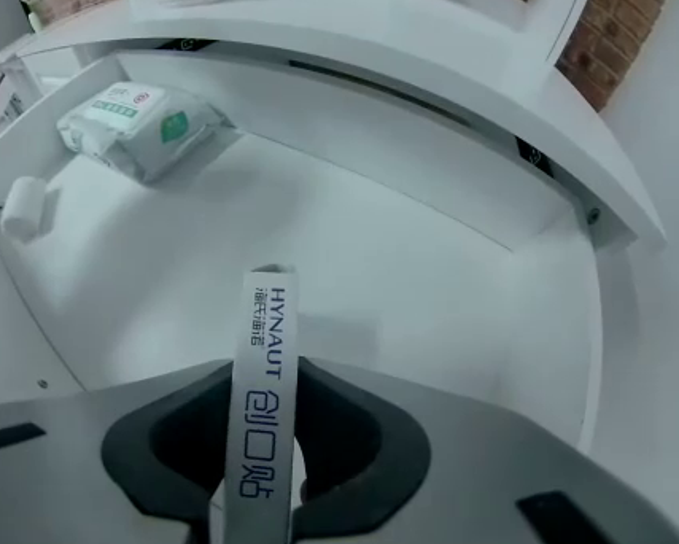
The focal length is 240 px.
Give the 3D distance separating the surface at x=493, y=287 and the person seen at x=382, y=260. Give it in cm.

This photo doesn't show any person.

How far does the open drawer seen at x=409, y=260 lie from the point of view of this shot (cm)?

The open drawer seen at x=409, y=260 sits about 20.0 cm away.

